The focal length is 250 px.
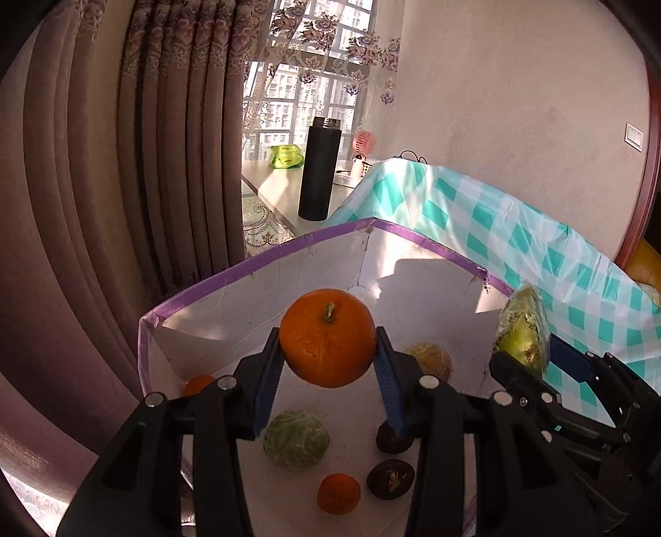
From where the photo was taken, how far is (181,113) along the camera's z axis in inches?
18.65

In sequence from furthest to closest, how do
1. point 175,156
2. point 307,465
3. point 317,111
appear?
point 317,111, point 175,156, point 307,465

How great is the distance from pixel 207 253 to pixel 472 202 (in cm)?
77.7

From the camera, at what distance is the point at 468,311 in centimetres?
29.3

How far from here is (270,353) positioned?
0.309 feet

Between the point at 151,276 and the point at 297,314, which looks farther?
the point at 151,276

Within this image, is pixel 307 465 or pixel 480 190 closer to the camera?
pixel 307 465

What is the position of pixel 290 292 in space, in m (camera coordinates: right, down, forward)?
(-0.046, 0.025, 0.294)

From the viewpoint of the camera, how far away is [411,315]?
0.355m

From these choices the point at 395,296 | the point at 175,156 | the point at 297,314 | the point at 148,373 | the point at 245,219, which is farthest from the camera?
the point at 245,219

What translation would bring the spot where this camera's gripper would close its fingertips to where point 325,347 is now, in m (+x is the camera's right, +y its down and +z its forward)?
(-0.001, -0.005, -0.036)

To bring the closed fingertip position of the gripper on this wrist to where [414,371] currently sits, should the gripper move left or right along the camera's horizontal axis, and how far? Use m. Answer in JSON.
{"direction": "right", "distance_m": 0.030}

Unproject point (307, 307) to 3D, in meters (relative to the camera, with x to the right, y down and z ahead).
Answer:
(-0.009, 0.015, 0.106)

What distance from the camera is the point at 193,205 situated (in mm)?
644

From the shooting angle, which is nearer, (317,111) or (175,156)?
(175,156)

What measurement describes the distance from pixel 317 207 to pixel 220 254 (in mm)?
432

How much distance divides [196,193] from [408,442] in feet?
2.406

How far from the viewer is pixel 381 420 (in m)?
0.229

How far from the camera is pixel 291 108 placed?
938mm

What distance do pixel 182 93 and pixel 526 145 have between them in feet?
4.015

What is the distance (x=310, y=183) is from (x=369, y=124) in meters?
0.874

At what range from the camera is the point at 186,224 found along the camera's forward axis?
2.149 ft

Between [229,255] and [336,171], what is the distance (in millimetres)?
495

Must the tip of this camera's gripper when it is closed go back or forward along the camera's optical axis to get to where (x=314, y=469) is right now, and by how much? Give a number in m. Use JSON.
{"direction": "forward", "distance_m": 0.051}

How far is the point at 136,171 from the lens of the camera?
503mm

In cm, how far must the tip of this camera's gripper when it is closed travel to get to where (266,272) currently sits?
14.2

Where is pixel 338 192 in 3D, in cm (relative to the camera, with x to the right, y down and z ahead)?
(2.5, -23.3, 73.0)
